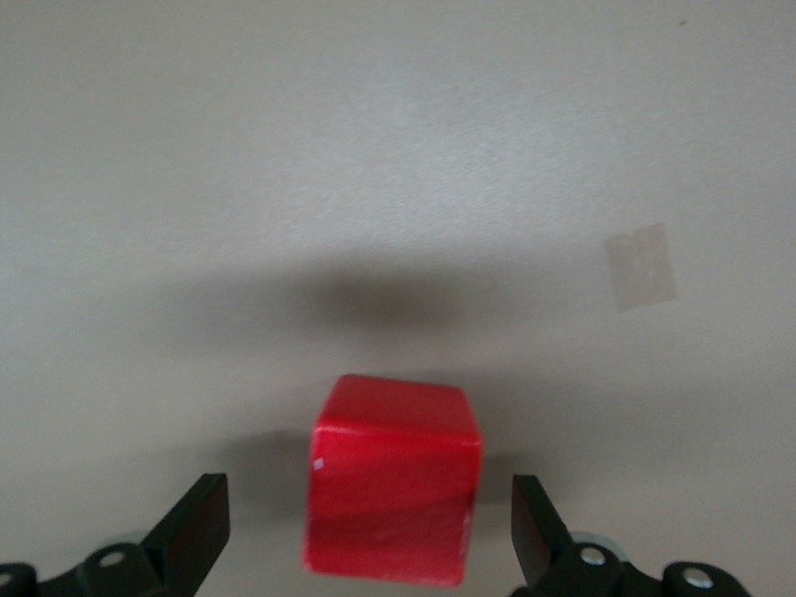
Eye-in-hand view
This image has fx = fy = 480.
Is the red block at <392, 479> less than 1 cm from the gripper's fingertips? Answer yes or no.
No.
